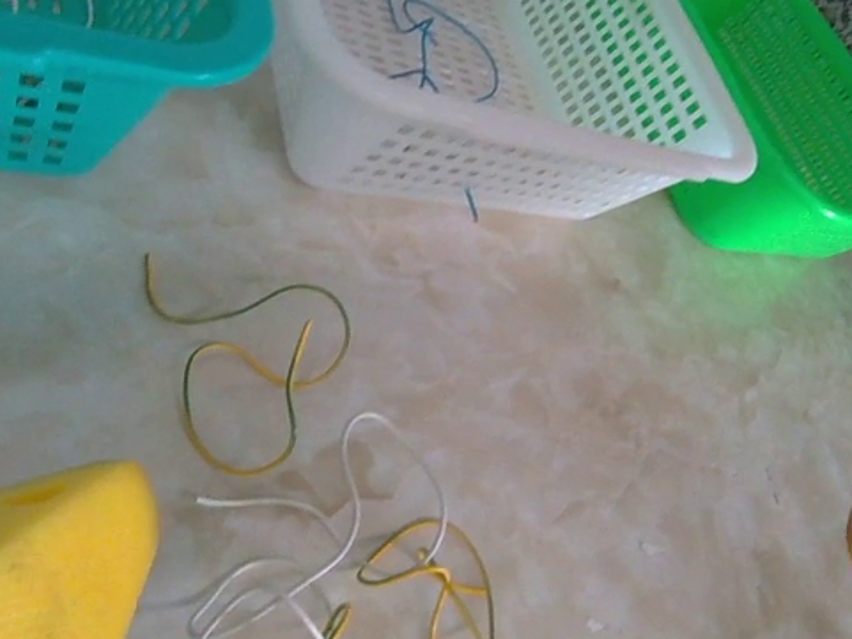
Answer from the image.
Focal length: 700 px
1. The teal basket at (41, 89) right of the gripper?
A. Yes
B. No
B.
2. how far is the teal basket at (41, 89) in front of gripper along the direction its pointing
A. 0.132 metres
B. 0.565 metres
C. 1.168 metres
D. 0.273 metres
A.
